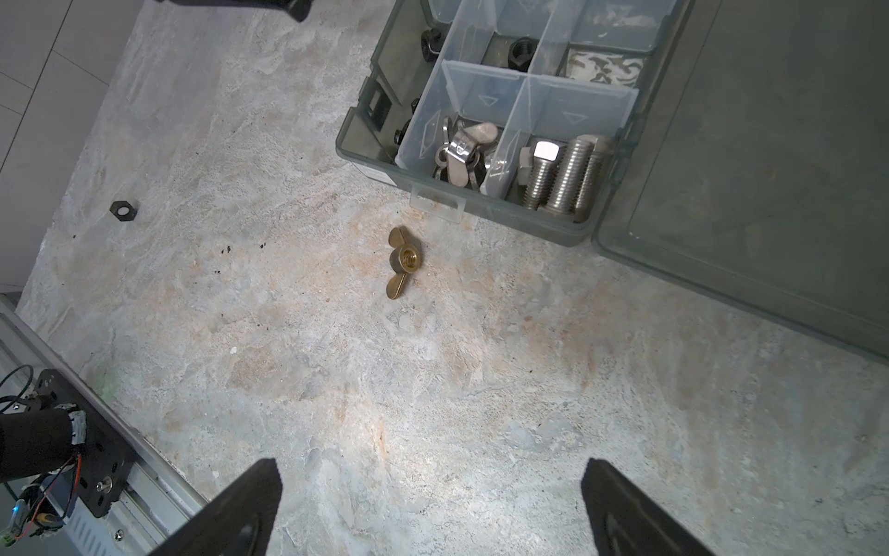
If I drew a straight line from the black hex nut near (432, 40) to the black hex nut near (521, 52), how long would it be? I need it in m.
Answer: around 0.081 m
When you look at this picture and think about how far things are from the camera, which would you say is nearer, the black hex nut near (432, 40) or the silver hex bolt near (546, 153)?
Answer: the silver hex bolt
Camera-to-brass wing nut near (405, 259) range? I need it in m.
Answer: around 0.256 m
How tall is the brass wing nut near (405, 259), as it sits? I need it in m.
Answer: around 0.023 m
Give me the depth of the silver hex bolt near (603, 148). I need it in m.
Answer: around 0.196 m
